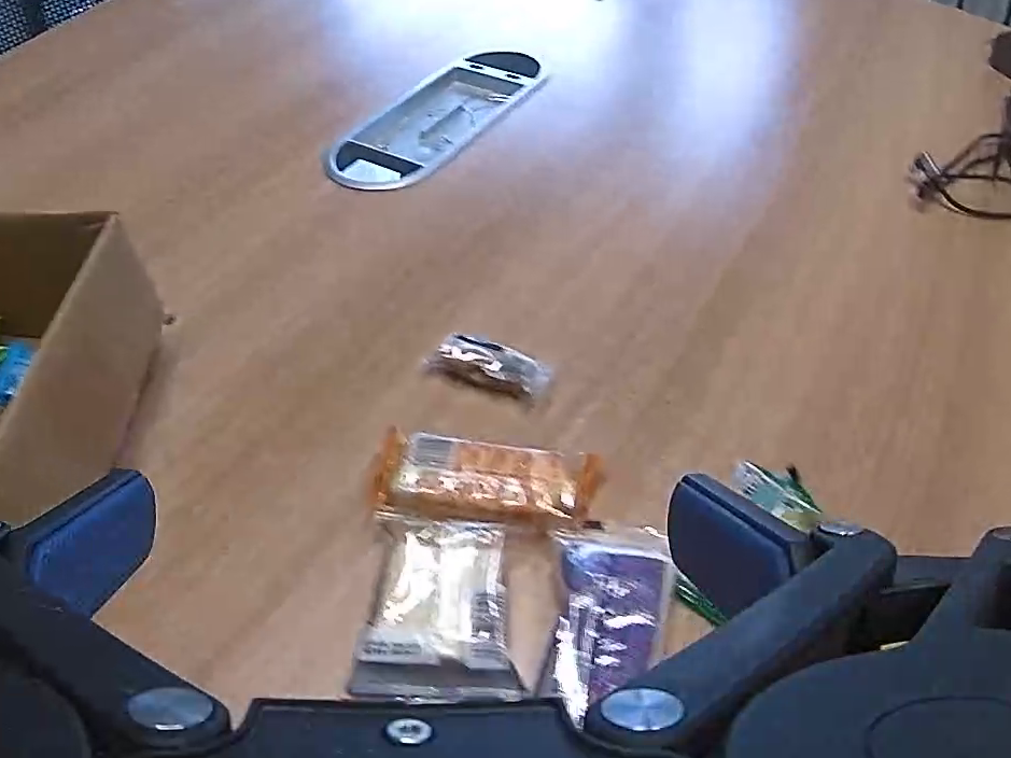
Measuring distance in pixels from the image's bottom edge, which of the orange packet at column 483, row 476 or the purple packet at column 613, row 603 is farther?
the orange packet
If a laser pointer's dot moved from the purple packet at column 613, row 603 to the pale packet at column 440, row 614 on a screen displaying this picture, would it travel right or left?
left
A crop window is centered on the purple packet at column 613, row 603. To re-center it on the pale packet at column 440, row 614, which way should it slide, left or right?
left
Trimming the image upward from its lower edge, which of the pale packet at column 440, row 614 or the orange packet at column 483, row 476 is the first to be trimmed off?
the pale packet
